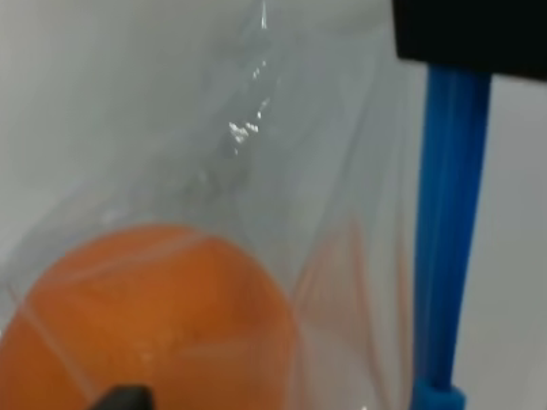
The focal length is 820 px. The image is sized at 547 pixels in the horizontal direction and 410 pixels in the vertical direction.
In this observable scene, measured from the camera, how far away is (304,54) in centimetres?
28.8

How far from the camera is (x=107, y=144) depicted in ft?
1.03

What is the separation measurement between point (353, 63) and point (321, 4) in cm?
2.9

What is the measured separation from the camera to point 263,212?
10.68 inches

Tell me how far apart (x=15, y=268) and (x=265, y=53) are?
120 mm

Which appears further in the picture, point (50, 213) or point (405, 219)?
point (50, 213)

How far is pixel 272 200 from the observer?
272mm

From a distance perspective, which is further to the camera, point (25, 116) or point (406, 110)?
point (25, 116)

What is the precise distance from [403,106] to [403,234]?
44 mm

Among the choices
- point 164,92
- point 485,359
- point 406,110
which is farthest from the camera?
point 164,92

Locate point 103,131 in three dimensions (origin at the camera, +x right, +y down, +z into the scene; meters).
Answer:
(-0.063, -0.028, 0.318)

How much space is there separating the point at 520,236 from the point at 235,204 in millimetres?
96

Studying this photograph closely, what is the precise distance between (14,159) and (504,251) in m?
0.20

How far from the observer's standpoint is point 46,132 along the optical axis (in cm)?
33.3

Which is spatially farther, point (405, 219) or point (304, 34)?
point (304, 34)

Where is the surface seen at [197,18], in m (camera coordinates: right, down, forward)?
(-0.028, -0.070, 0.319)

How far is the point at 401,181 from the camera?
252mm

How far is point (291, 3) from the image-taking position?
0.30m

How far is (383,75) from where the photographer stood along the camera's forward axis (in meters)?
0.27

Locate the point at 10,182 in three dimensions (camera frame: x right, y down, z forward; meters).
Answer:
(-0.102, -0.008, 0.331)

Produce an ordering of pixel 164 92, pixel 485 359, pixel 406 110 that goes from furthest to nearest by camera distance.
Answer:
1. pixel 164 92
2. pixel 406 110
3. pixel 485 359

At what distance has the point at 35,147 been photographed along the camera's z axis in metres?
0.33

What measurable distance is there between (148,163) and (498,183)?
0.417ft
